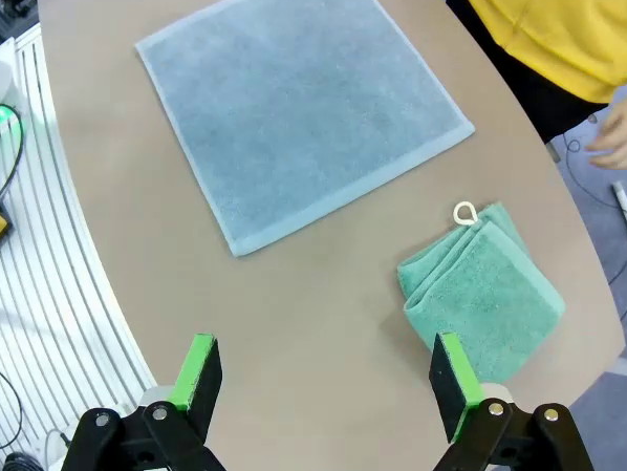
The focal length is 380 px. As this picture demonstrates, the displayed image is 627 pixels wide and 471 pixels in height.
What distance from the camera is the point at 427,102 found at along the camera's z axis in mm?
463

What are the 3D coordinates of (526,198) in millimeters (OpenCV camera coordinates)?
(287, -50, 455)

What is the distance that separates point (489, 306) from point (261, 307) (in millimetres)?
263

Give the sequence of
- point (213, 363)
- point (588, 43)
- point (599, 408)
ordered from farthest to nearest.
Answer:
point (599, 408) > point (588, 43) > point (213, 363)

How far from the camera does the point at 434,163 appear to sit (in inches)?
17.77

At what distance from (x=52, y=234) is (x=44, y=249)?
3.0cm

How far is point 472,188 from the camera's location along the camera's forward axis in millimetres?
451

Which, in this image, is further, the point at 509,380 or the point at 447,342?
the point at 509,380

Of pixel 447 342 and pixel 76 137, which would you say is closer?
pixel 447 342

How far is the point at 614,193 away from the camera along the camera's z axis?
4.829ft

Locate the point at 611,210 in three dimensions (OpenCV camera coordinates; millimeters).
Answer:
(1464, -132, 1458)

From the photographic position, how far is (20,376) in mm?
496

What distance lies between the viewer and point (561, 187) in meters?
0.465

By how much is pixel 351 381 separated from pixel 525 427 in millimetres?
343

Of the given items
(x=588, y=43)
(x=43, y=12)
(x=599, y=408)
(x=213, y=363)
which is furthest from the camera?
(x=599, y=408)

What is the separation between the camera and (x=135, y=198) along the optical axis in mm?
421

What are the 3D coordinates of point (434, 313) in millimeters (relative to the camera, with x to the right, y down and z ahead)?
(128, 82, 383)

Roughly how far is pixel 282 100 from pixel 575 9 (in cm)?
41.6

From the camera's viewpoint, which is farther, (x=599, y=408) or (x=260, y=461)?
(x=599, y=408)

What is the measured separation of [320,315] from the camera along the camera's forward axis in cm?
41.6

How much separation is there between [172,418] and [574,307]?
1.770 ft

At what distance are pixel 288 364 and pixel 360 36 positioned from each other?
433 mm

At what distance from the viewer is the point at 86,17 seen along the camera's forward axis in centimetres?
45.7
